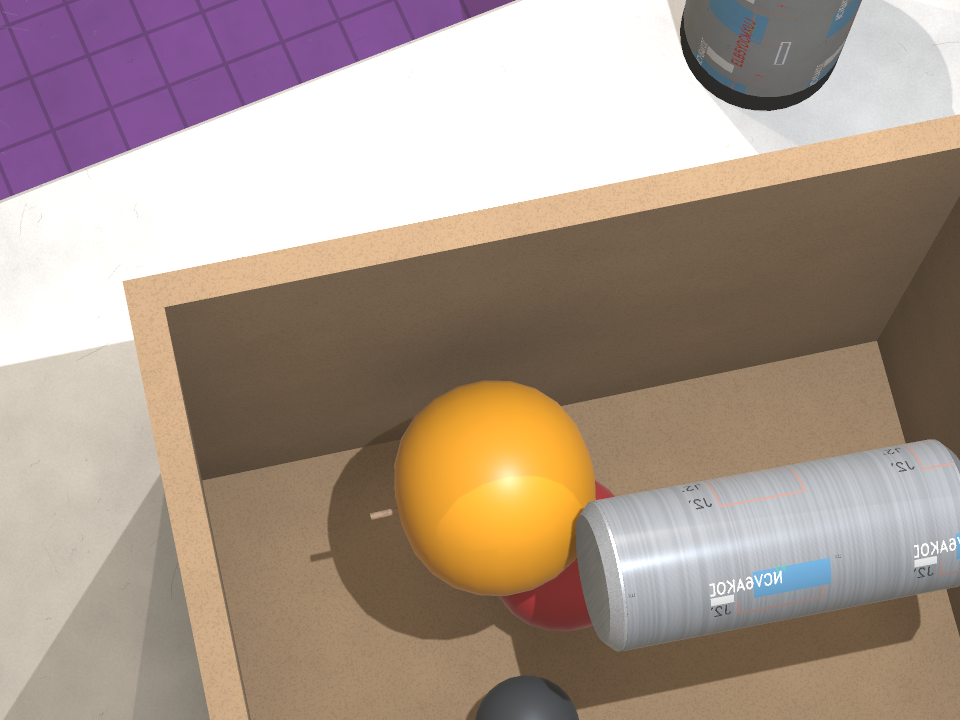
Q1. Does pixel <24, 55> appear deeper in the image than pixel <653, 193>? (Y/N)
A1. Y

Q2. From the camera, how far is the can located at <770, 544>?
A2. 96 centimeters

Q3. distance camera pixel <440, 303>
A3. 96 centimeters

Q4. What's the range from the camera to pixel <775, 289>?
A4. 104 centimeters

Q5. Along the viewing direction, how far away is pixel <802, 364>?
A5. 113 centimeters

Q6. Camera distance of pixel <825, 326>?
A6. 110 centimeters

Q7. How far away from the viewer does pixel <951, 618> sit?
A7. 110 centimeters

